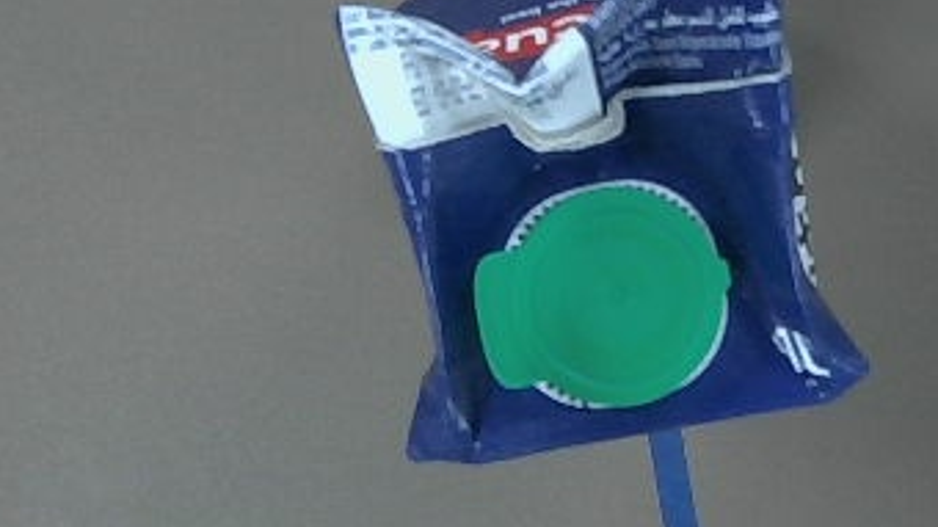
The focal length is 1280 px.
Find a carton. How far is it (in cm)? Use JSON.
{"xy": [611, 230], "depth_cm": 18.1}
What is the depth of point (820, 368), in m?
0.189
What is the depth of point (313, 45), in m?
0.373
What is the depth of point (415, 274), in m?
0.375
